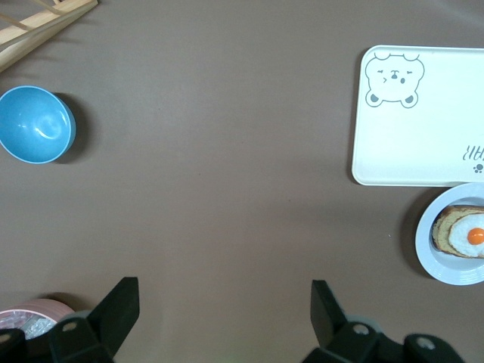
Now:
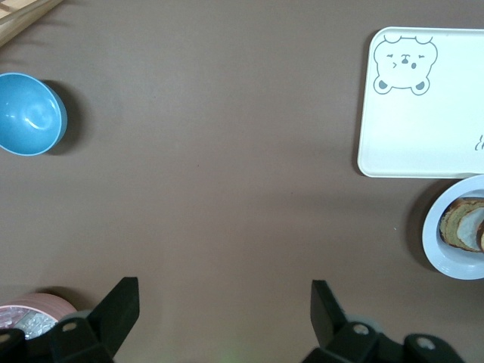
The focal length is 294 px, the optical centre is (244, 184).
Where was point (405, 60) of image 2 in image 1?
[395, 76]
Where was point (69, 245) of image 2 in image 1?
[73, 251]
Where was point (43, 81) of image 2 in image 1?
[54, 93]
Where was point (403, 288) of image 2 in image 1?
[398, 294]
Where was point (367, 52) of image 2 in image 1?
[359, 68]
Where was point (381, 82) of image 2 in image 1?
[373, 95]
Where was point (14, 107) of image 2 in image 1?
[26, 117]
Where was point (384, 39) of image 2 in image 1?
[374, 56]
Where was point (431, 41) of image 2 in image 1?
[418, 58]
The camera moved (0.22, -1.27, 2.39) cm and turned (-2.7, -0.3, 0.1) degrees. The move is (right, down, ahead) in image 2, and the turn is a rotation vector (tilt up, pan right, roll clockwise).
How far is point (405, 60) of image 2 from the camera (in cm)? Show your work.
Match in image 1: (395, 76)
Lens distortion: small
Without the rotation = (395, 76) rotated by (2.7, 0.3, -0.1) degrees = (400, 59)
Disparity in x = 400 - 405 = -5 px, too small to triangulate
Depth by eye ≈ 52.5 cm
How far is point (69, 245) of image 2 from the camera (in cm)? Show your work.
Match in image 1: (73, 251)
Lens distortion: small
Without the rotation = (73, 251) rotated by (2.7, 0.3, -0.1) degrees = (77, 237)
Disparity in x = 77 - 69 = 8 px, too small to triangulate
Depth by eye ≈ 59.4 cm
